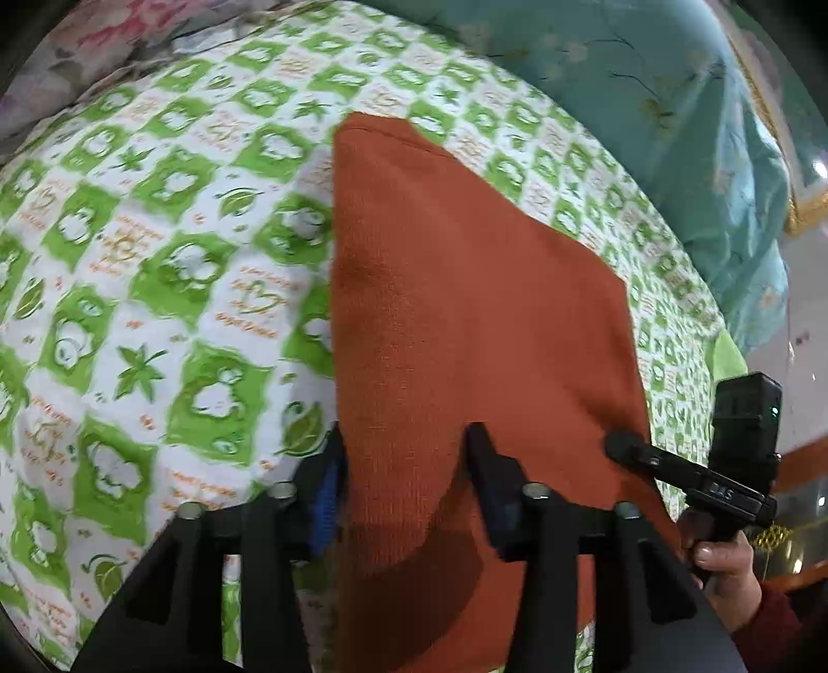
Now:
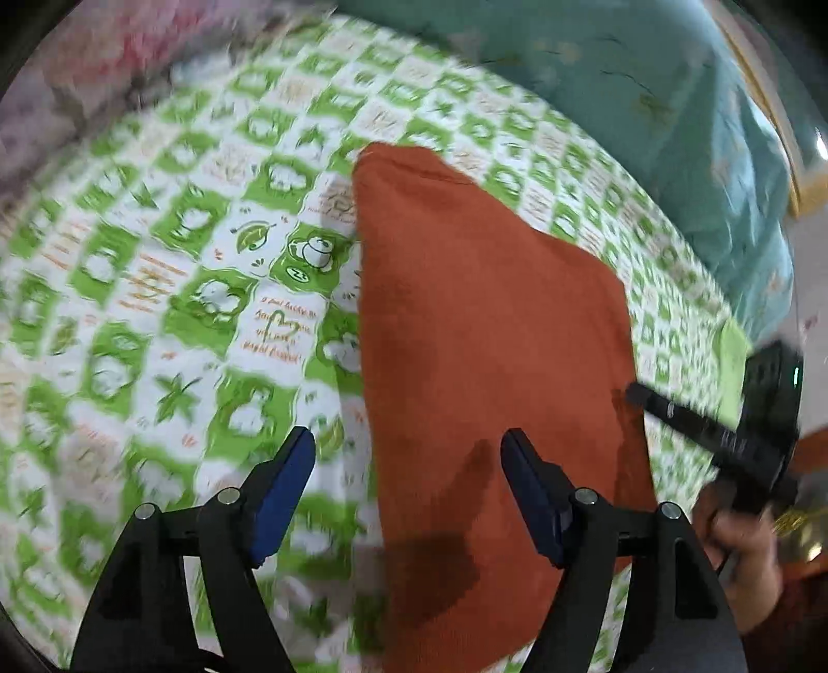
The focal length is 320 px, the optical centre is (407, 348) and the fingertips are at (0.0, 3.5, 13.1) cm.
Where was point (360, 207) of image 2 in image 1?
[338, 172]
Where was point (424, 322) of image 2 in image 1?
[404, 302]
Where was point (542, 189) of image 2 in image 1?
[545, 183]
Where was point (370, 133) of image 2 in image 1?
[371, 111]
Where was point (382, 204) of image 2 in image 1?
[362, 172]
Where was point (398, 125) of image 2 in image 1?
[400, 106]
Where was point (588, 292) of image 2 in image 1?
[586, 291]
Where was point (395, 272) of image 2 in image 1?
[377, 246]
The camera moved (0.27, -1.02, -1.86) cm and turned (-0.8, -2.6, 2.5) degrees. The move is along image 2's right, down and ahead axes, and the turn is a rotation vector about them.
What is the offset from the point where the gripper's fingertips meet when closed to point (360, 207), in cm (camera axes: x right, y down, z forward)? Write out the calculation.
Same point in image 1: (338, 172)
Lens distortion: too large to triangulate
Estimated depth ≈ 15.9 cm
Right of the camera ≈ -2.5 cm
Down from the camera ≈ -7.6 cm
Offset = (right, down, depth) - fingertips = (-2.5, -7.6, 15.9) - (0.0, 3.5, 13.1) = (-2.5, -11.1, 2.8) cm
Would the fingertips close on that exact spot? no
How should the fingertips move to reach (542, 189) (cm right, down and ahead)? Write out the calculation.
Same point in image 1: (545, 183)
Lens distortion: too large to triangulate
Estimated depth ≈ 26.4 cm
Right of the camera ≈ 13.1 cm
Down from the camera ≈ -15.4 cm
Offset = (right, down, depth) - fingertips = (13.1, -15.4, 26.4) - (0.0, 3.5, 13.1) = (13.1, -18.9, 13.3) cm
Would the fingertips close on that exact spot? no
